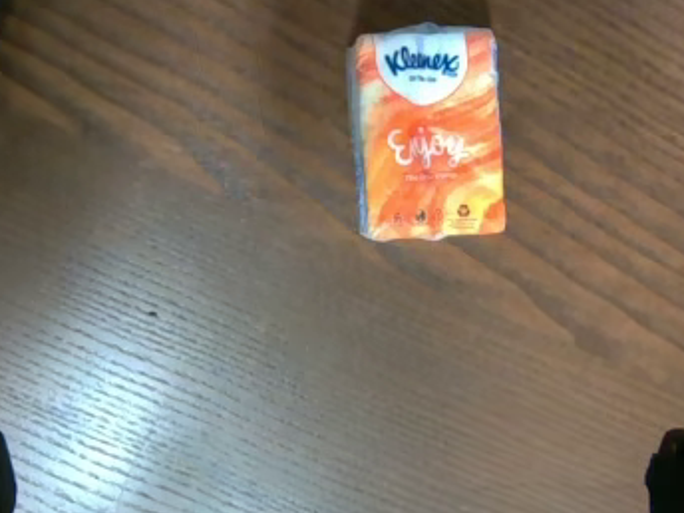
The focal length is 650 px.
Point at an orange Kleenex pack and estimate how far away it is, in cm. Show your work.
Position in the image: (424, 68)
Edges: (420, 27), (432, 239)
Span in pixels = √((432 − 420)² + (239 − 27)²) = 212 px
True span ≈ 7.6 cm
Distance from the camera = focal length × true span / span in pixels = 650 × 7.6 / 212 = 23.3 cm
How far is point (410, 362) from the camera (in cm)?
26.8
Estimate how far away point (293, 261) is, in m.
0.260
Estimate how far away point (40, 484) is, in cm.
26.0
